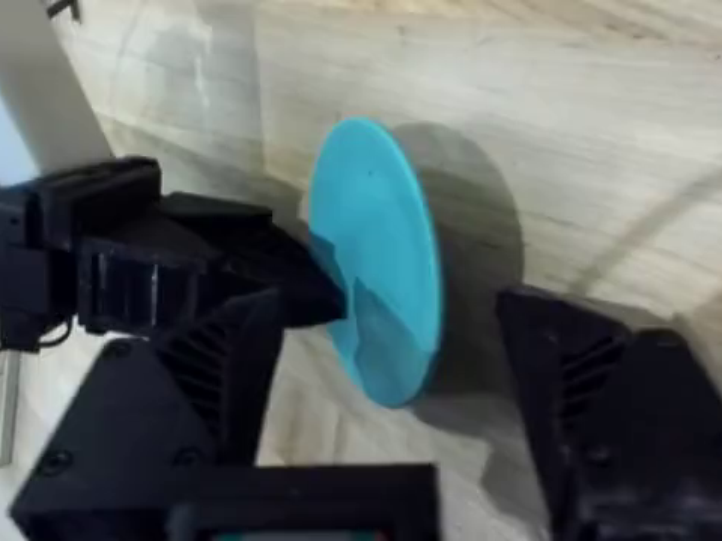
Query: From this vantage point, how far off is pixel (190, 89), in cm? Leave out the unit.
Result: 34.6
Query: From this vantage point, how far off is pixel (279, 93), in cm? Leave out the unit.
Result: 29.4
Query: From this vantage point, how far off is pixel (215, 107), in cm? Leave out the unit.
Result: 33.0
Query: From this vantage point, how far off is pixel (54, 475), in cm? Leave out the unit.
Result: 11.7
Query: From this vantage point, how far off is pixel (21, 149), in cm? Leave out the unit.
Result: 21.7
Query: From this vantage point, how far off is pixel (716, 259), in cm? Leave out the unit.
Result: 16.4
